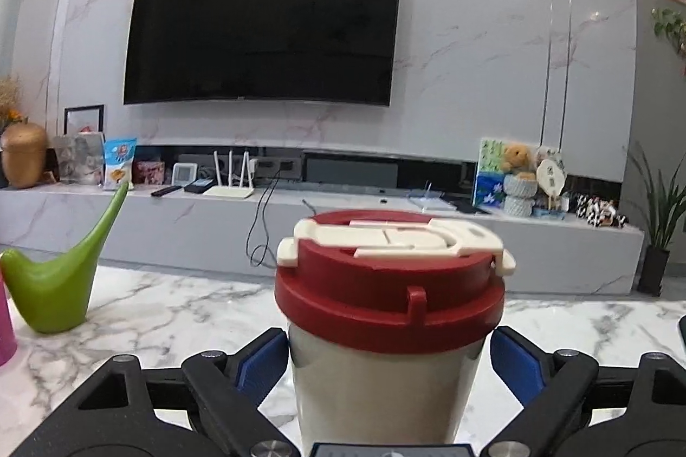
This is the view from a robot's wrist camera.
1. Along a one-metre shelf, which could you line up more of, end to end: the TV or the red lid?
the red lid
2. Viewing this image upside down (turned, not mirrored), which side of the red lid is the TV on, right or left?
right
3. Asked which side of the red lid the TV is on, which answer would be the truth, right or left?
left
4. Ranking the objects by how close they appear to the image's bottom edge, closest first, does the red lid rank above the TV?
yes
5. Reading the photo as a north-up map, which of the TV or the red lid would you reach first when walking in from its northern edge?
the TV
